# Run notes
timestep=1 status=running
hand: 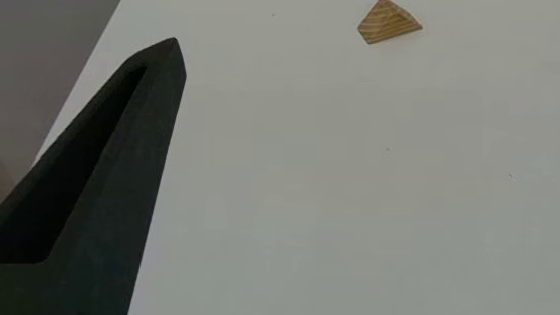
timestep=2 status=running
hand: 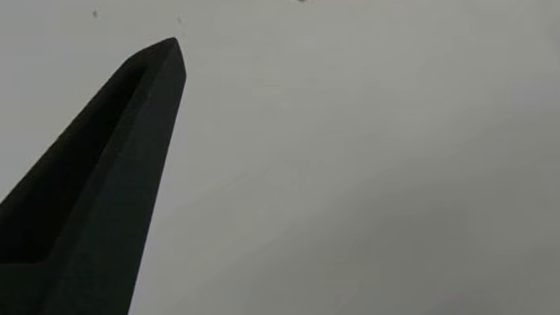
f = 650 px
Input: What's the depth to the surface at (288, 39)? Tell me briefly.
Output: 0.281 m from the camera.
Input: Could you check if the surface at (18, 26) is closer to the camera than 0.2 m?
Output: no
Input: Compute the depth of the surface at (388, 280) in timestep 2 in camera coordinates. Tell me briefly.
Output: About 0.282 m.
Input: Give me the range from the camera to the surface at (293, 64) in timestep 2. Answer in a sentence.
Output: It's about 0.281 m away.
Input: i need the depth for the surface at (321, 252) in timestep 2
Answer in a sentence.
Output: It's 0.286 m away.
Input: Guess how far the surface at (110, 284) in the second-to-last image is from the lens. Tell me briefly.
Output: Looks like 0.085 m.
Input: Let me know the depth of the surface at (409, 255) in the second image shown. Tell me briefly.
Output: Maybe 0.279 m.
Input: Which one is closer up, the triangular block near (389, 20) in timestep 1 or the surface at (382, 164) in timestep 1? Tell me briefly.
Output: Going with the surface at (382, 164) in timestep 1.
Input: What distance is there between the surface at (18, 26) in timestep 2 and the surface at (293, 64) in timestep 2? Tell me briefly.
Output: ~0.122 m
